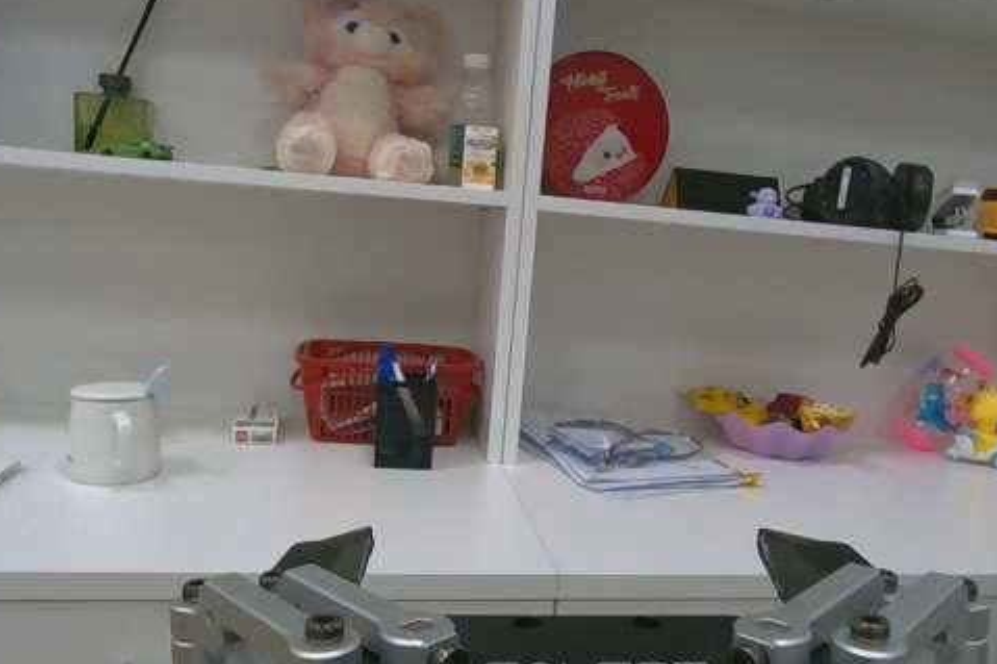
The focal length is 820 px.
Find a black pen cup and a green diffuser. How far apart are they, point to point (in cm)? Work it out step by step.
Black pen cup: pixel (404, 419), depth ≈ 98.7 cm
Green diffuser: pixel (117, 113), depth ≈ 108.0 cm
Gap in the image plane ≈ 56.6 cm
Depth gap = 108.0 - 98.7 = 9.3 cm
Distance = √(gap in the image plane² + depth gap²) = √(56.6² + 9.3²) = 57.4 cm
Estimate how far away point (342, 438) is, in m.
1.09
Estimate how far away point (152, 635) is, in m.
0.68
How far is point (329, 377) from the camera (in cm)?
105.6
